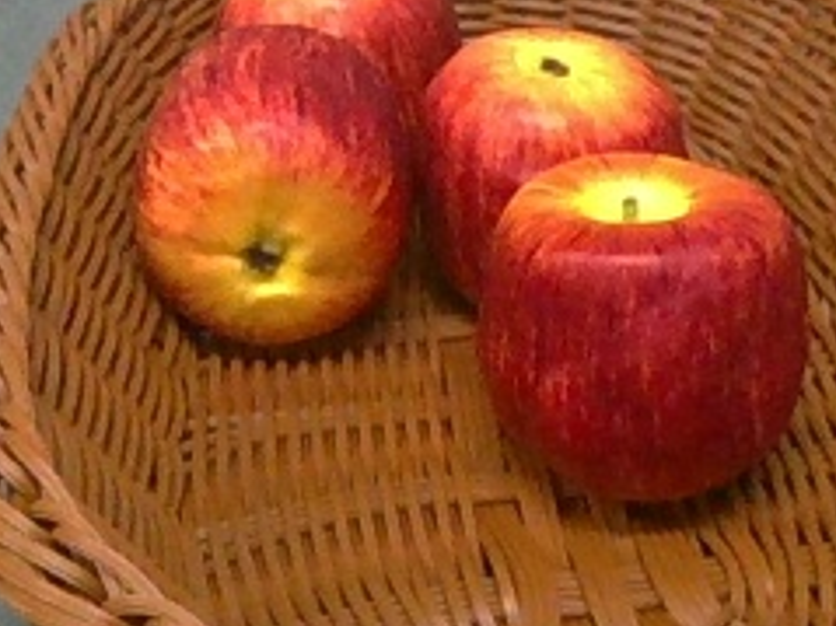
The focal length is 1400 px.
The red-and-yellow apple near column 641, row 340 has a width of 2.6 inches.
